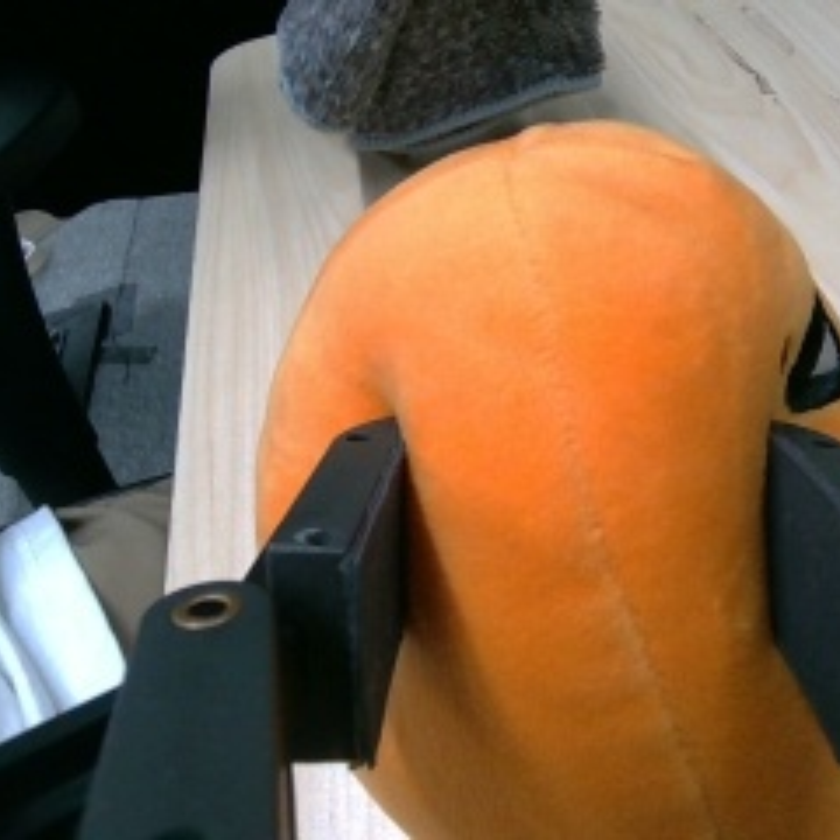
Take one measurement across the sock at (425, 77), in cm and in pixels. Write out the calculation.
Real span ≈ 12.7 cm
Edges: (281, 77), (600, 77)
Apparent span = 600 - 281 = 319 px
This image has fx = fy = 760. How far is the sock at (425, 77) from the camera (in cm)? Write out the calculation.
Depth = focal length · real span / apparent span = 760 · 12.7 / 319 = 30.3 cm
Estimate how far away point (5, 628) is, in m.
0.294
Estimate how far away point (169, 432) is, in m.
1.205
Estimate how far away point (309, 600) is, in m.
0.069
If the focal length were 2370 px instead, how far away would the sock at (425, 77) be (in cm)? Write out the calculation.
Depth = focal length · real span / apparent span = 2370 · 12.7 / 319 = 94.4 cm
